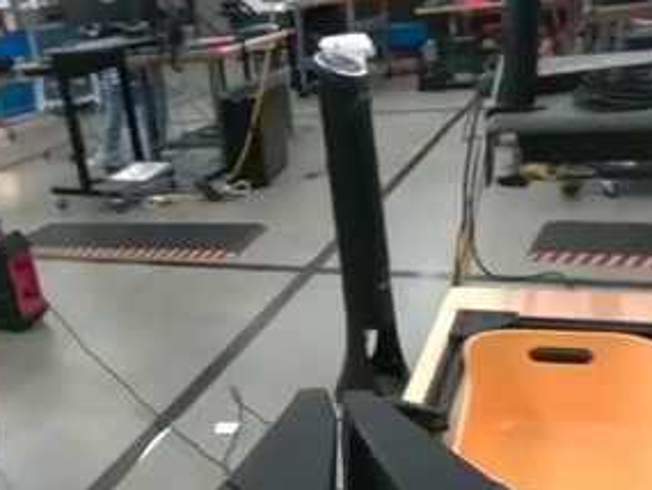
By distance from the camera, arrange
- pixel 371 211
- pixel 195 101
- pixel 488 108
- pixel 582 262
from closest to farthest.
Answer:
pixel 488 108 → pixel 371 211 → pixel 582 262 → pixel 195 101

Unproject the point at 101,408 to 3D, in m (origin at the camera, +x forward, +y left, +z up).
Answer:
(2.299, 0.720, -0.524)

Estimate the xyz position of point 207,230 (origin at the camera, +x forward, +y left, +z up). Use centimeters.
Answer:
(384.4, 62.6, 7.5)

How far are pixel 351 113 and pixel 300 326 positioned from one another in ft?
3.357

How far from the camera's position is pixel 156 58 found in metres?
4.455

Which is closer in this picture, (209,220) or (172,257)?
(172,257)

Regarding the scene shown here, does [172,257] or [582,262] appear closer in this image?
[582,262]

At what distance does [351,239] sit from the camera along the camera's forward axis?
203.6cm

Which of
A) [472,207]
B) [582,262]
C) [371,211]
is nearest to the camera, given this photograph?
[472,207]

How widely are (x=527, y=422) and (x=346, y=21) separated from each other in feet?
17.495

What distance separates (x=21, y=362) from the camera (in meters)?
2.636

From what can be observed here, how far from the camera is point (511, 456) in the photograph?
0.561 metres

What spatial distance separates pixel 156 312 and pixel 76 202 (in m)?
1.939

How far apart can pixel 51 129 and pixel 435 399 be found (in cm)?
537.3

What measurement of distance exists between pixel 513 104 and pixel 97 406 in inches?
68.81

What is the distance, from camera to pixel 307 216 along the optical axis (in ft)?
12.792

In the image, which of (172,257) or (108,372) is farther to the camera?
(172,257)

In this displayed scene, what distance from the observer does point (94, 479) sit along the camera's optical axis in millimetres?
1951

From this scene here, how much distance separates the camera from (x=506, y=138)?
42.62 inches

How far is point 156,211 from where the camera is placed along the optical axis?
423.2 cm

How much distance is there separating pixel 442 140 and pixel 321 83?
2.958 metres

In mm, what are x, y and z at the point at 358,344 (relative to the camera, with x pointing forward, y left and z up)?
(2117, -87, -285)

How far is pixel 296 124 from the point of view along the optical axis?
17.579 ft
